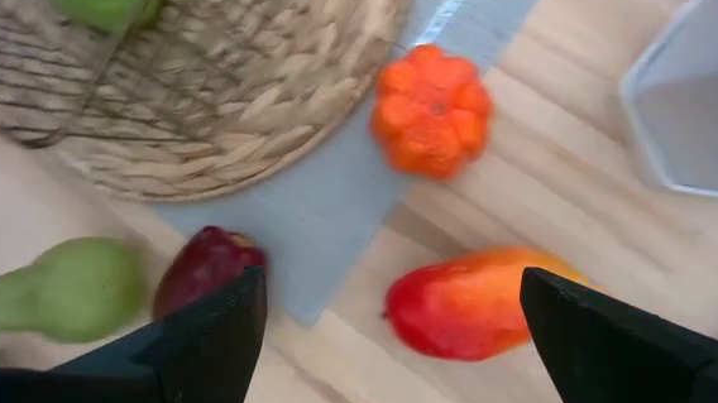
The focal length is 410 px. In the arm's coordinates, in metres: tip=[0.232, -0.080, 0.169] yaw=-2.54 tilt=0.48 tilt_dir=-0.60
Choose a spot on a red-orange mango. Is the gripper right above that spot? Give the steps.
Red-orange mango: pixel (479, 303)
Spot straight below the gripper: (424, 261)
Error right in the image: about 0.033 m
Error up in the image: about -0.021 m
Image right, in the arm's axes = (cos(yaw), sin(yaw)) = (cos(-2.54), sin(-2.54)) = (-0.824, -0.566)
Image up, in the arm's axes = (-sin(yaw), cos(yaw)) = (0.566, -0.824)
Move = error right * image right + error up * image up = 0.033 * (-0.824, -0.566) + (-0.021) * (0.566, -0.824) = (-0.039, -0.001) m
Target = tip + move = (0.232, -0.080) + (-0.039, -0.001) = (0.193, -0.081) m
Length of the move = sqrt((-0.039)^2 + (-0.001)^2) = 0.039 m
Lined up (within 0.02 m)? 0.039 >= 0.02, so no
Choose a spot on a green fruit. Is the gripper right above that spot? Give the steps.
Green fruit: pixel (105, 1)
Spot straight below the gripper: (424, 261)
Error right in the image: about -0.199 m
Error up in the image: about 0.169 m
Image right, in the arm's axes = (cos(yaw), sin(yaw)) = (cos(-2.54), sin(-2.54)) = (-0.824, -0.566)
Image up, in the arm's axes = (-sin(yaw), cos(yaw)) = (0.566, -0.824)
Move = error right * image right + error up * image up = -0.199 * (-0.824, -0.566) + 0.169 * (0.566, -0.824) = (0.260, -0.027) m
Target = tip + move = (0.232, -0.080) + (0.260, -0.027) = (0.492, -0.107) m
Length of the move = sqrt(0.260^2 + (-0.027)^2) = 0.261 m
Lined up (within 0.02 m)? 0.261 >= 0.02, so no
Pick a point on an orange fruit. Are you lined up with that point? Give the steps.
Orange fruit: pixel (431, 109)
Spot straight below the gripper: (424, 261)
Error right in the image: about 0.007 m
Error up in the image: about 0.088 m
Image right, in the arm's axes = (cos(yaw), sin(yaw)) = (cos(-2.54), sin(-2.54)) = (-0.824, -0.566)
Image up, in the arm's axes = (-sin(yaw), cos(yaw)) = (0.566, -0.824)
Move = error right * image right + error up * image up = 0.007 * (-0.824, -0.566) + 0.088 * (0.566, -0.824) = (0.044, -0.076) m
Target = tip + move = (0.232, -0.080) + (0.044, -0.076) = (0.276, -0.156) m
Length of the move = sqrt(0.044^2 + (-0.076)^2) = 0.088 m
Lined up (within 0.02 m)? 0.088 >= 0.02, so no
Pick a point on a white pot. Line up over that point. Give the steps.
White pot: pixel (707, 96)
Spot straight below the gripper: (424, 261)
Error right in the image: about 0.129 m
Error up in the image: about 0.077 m
Image right, in the arm's axes = (cos(yaw), sin(yaw)) = (cos(-2.54), sin(-2.54)) = (-0.824, -0.566)
Image up, in the arm's axes = (-sin(yaw), cos(yaw)) = (0.566, -0.824)
Move = error right * image right + error up * image up = 0.129 * (-0.824, -0.566) + 0.077 * (0.566, -0.824) = (-0.063, -0.136) m
Target = tip + move = (0.232, -0.080) + (-0.063, -0.136) = (0.169, -0.216) m
Length of the move = sqrt((-0.063)^2 + (-0.136)^2) = 0.150 m
Lined up before the move (within 0.02 m)? 0.150 >= 0.02, so no
